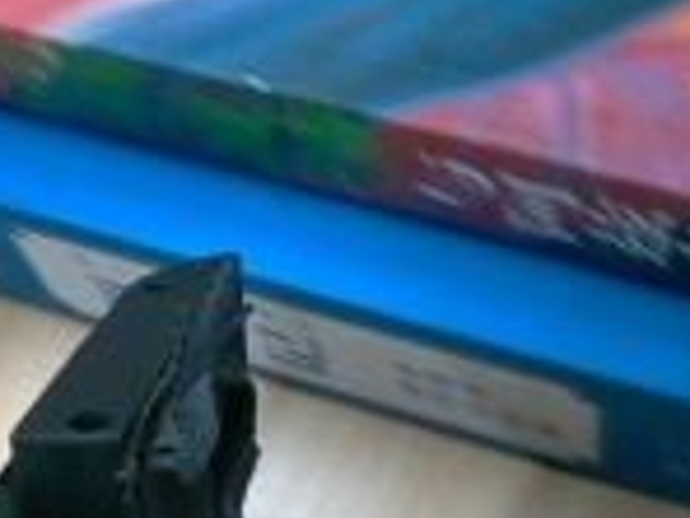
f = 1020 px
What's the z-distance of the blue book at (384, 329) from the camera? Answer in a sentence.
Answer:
Looking through the camera, the blue book at (384, 329) is about 0.122 meters away.
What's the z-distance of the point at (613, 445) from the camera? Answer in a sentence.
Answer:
Looking through the camera, the point at (613, 445) is about 0.120 meters away.
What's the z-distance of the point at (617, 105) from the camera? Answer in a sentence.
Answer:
Looking through the camera, the point at (617, 105) is about 0.105 meters away.
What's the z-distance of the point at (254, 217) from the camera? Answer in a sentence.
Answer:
Looking through the camera, the point at (254, 217) is about 0.131 meters away.
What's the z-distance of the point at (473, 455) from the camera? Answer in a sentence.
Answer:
Looking through the camera, the point at (473, 455) is about 0.137 meters away.
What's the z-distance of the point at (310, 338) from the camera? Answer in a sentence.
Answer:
Looking through the camera, the point at (310, 338) is about 0.133 meters away.
